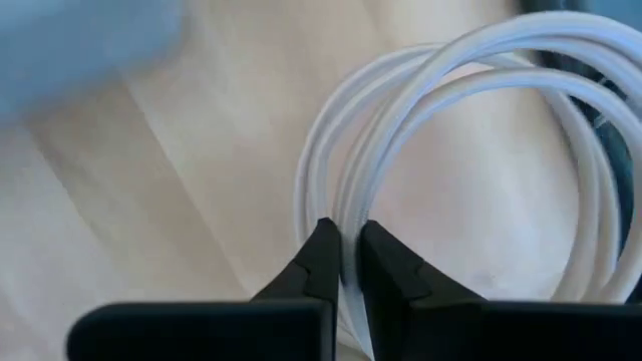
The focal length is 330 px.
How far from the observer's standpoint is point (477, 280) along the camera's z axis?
222 mm

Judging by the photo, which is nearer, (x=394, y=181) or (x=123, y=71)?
(x=123, y=71)

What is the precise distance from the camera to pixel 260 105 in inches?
7.20

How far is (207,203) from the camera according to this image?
176 millimetres

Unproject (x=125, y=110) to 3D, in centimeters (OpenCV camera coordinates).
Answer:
(-9.9, -3.5, 16.5)

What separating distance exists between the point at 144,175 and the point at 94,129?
32 millimetres

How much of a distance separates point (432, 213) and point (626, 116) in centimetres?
10.8

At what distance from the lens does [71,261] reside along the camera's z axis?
0.160m

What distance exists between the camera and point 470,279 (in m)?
0.221

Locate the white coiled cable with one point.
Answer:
(421, 119)

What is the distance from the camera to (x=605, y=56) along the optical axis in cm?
11.7

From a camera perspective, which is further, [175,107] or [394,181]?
[394,181]

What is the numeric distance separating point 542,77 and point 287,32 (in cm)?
13.0

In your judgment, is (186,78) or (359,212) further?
(186,78)

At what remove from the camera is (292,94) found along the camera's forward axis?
187 mm

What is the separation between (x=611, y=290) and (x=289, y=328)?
16.7cm

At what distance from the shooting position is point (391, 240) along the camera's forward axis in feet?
0.293

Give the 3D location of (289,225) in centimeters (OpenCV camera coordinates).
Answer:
(-1.8, 2.6, 18.8)
